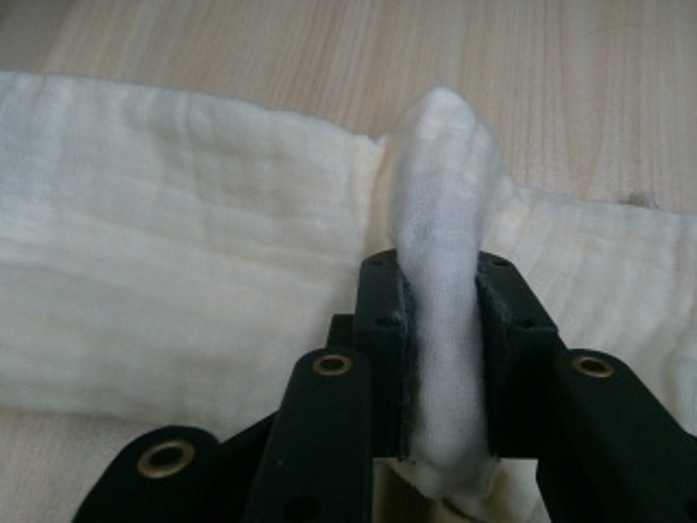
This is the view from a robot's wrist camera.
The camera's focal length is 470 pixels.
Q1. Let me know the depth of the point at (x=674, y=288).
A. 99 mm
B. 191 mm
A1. A

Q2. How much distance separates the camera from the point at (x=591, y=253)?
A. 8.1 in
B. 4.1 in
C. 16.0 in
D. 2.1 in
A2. B

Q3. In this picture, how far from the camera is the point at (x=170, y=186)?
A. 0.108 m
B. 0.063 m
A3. A

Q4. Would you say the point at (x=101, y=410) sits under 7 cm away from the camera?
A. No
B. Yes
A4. A

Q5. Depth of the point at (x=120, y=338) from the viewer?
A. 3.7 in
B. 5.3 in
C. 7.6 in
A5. A

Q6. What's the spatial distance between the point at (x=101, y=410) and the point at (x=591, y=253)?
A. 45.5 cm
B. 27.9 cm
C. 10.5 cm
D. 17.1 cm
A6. C

